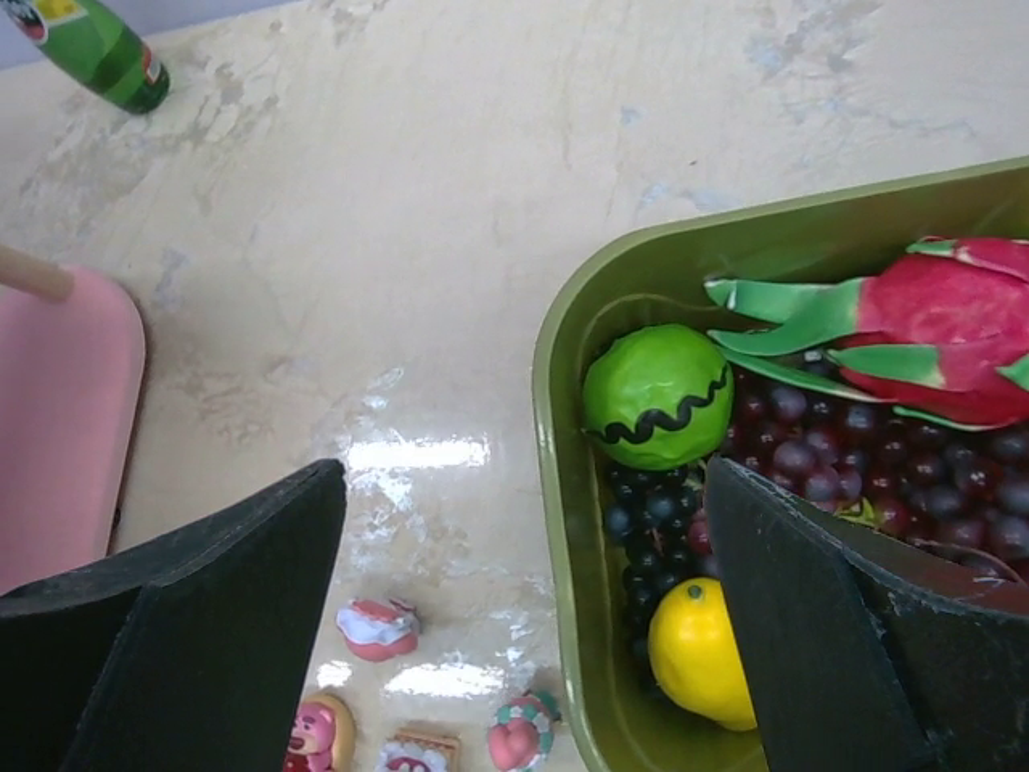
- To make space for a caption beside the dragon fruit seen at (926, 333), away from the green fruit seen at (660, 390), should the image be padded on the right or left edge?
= right
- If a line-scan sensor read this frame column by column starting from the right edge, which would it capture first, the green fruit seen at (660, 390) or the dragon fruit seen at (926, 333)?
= the dragon fruit
